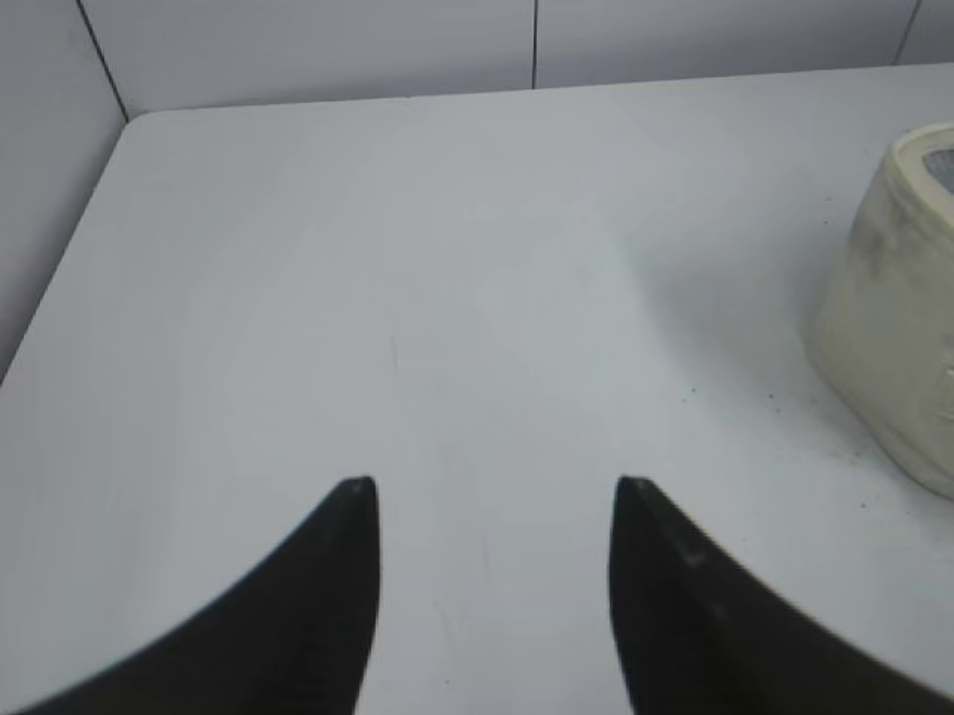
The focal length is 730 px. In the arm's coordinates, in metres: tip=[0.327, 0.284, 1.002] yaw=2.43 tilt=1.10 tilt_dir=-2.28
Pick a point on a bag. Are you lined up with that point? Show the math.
Bag: at (895, 329)
Going straight down, the gripper lands: below the picture
Error right in the picture ≈ 0.209 m
Error up in the picture ≈ 0.203 m
Picture right, in the arm's axes = (cos(yaw), sin(yaw)) = (cos(2.43), sin(2.43)) = (-0.757, 0.653)
Picture up, in the arm's axes = (-sin(yaw), cos(yaw)) = (-0.653, -0.757)
Move = error right · picture right + error up · picture up = 0.209 · (-0.757, 0.653) + 0.203 · (-0.653, -0.757) = (-0.291, -0.017) m
New position = tip + move = (0.327, 0.284) + (-0.291, -0.017) = (0.036, 0.267) m
Distance to move = √((-0.291)² + (-0.017)²) = 0.291 m
Lined up (within 0.02 m)? 0.291 ≥ 0.02, so no
